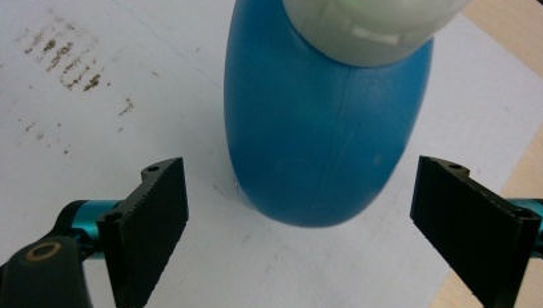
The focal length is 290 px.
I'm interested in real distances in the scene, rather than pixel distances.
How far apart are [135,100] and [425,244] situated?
257 mm

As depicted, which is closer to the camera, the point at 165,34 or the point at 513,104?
the point at 165,34

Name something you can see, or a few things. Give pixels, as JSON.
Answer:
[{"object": "bottle", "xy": [320, 142]}]

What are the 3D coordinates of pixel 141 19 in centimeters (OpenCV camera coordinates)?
(-10.6, -11.0, 23.5)

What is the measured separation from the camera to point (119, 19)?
0.233 m

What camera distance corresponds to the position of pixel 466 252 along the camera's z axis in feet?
0.254

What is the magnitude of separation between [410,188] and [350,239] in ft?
0.217

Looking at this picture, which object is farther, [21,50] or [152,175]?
[21,50]

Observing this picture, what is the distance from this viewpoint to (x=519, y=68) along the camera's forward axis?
0.268 meters

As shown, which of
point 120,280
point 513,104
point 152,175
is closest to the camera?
point 120,280

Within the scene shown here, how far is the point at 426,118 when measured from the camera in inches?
9.82

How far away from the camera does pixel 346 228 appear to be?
0.745 feet

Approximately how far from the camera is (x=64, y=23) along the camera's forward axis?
0.227 metres

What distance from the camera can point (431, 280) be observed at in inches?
8.98

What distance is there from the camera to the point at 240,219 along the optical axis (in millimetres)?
219

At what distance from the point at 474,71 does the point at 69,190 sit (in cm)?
35.1

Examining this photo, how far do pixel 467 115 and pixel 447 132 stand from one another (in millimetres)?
26

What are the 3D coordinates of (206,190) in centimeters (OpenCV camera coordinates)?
(-4.9, 2.7, 21.9)
